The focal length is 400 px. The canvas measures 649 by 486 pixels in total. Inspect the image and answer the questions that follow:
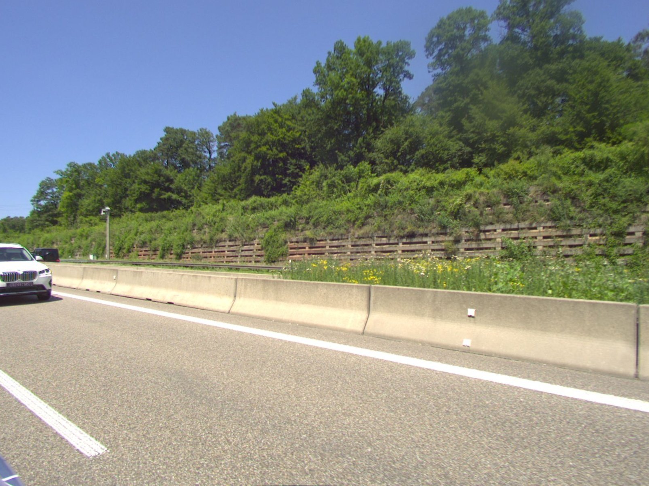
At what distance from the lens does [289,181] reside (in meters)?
68.4

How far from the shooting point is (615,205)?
955 inches

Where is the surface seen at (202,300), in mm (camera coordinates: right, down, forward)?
(-2952, 1353, 9589)

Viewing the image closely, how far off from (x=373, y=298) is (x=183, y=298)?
541cm

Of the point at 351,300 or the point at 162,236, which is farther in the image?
the point at 162,236

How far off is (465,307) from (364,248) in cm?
2808

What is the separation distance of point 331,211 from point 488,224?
13646 mm

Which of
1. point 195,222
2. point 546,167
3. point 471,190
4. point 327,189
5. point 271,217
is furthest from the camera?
point 195,222

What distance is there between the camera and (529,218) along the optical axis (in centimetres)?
2710

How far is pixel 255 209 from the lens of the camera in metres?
44.7

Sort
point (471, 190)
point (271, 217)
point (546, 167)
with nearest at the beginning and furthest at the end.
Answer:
point (546, 167), point (471, 190), point (271, 217)

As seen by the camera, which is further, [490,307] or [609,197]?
[609,197]

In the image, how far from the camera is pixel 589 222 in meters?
24.9

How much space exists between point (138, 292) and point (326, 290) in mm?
6975

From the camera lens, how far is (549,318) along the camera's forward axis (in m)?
5.30

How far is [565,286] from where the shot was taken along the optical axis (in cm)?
579

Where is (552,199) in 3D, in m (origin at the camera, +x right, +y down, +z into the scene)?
(14.02, -2.62, 25.97)

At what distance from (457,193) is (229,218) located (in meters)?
26.3

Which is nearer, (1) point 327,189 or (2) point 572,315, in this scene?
(2) point 572,315

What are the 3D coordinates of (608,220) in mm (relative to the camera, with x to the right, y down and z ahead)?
(16224, -1274, 24359)

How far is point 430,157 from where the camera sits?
51399 millimetres

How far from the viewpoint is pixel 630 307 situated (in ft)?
15.8

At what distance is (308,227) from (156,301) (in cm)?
2816
